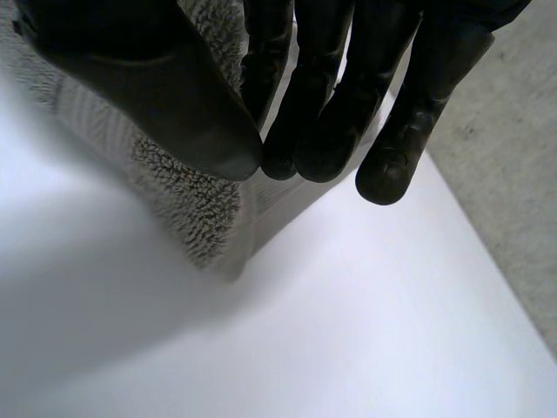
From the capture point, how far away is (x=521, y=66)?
0.516 metres

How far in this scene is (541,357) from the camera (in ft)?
1.658

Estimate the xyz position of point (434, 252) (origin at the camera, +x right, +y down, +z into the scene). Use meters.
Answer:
(0.204, 0.059, 0.437)

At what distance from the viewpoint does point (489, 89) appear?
0.546 metres

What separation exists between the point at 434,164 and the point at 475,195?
8.6cm

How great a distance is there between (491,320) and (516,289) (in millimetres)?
155

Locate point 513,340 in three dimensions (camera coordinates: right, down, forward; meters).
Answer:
(0.327, 0.184, 0.467)

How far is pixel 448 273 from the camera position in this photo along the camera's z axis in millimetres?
435

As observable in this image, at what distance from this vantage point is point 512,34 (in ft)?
1.702

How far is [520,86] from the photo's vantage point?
0.520 meters

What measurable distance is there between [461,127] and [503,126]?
61 millimetres

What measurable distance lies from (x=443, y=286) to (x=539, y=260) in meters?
0.251

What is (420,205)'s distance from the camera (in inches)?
19.09

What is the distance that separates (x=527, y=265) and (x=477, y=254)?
89 millimetres

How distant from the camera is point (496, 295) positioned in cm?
50.6

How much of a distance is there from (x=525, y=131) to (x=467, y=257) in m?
0.218

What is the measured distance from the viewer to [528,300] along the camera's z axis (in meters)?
0.549

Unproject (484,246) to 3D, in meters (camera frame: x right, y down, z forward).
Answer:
(0.355, 0.068, 0.578)
